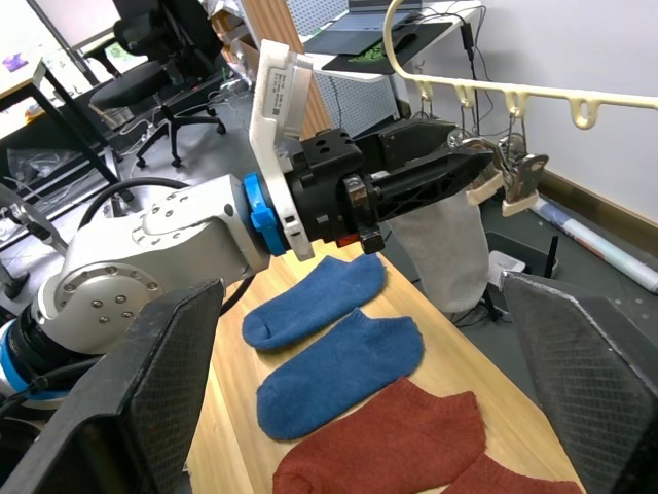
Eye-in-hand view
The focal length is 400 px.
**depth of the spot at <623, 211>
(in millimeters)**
1009

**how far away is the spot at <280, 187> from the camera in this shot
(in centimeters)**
21.6

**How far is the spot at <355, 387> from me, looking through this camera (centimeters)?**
37.6

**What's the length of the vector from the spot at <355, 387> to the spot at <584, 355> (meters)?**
0.326

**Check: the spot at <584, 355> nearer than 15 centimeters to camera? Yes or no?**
yes

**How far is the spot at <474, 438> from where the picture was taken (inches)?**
12.3

